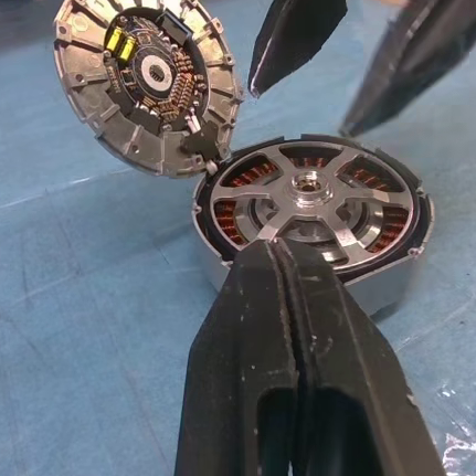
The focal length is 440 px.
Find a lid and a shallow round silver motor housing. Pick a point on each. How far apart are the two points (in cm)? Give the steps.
Lid: pixel (145, 61), depth ≈ 18.9 cm
Shallow round silver motor housing: pixel (334, 194), depth ≈ 17.5 cm
Gap across the image ≈ 9.9 cm
Depth gap = 18.9 − 17.5 = 1.4 cm
Distance = √(gap across the image² + depth gap²) = √(9.9² + 1.4²) = 10.0 cm
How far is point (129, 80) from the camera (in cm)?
18.3
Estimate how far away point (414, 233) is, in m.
0.157
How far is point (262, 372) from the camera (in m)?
0.060
